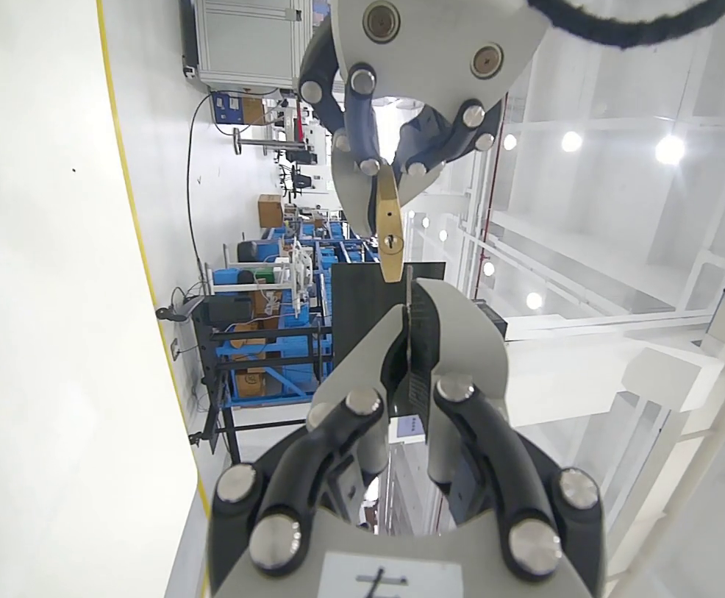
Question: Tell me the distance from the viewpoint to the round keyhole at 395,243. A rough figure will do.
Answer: approximately 17 cm

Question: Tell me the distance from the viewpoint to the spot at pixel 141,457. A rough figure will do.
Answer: approximately 49 cm

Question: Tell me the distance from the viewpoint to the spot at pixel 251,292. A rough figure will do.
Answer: approximately 334 cm

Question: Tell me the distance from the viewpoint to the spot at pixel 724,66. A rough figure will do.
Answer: approximately 229 cm

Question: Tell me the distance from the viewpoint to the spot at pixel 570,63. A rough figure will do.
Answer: approximately 374 cm

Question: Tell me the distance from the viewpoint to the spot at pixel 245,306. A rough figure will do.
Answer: approximately 253 cm

